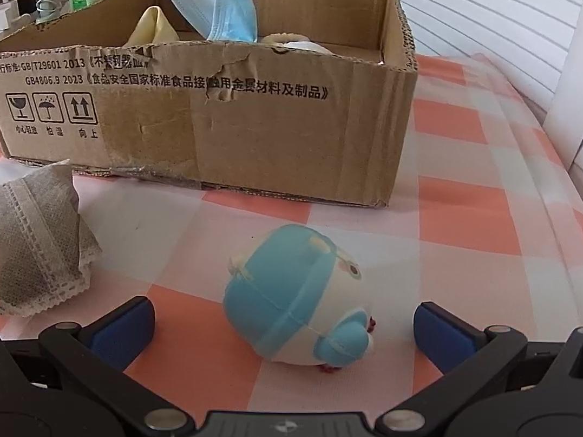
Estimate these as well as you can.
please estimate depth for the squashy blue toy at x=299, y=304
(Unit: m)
I'd say 0.115 metres.
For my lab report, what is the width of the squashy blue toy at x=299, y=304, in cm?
It measures about 4.7 centimetres.
